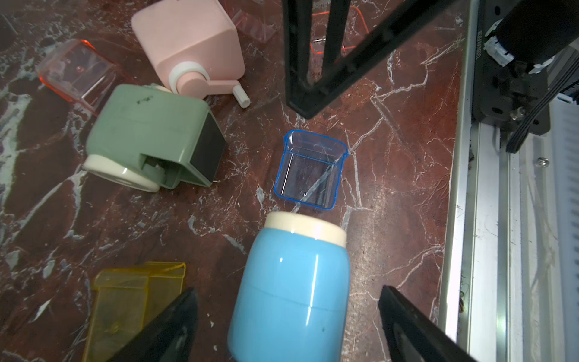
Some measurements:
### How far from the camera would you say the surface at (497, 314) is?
Roughly 6.5 inches

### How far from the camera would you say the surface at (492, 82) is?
Roughly 8.7 inches

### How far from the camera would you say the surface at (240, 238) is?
Roughly 7.0 inches

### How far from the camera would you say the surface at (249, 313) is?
Roughly 3.6 inches

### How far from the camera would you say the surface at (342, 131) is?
Roughly 8.3 inches

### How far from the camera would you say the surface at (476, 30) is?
Roughly 10.2 inches

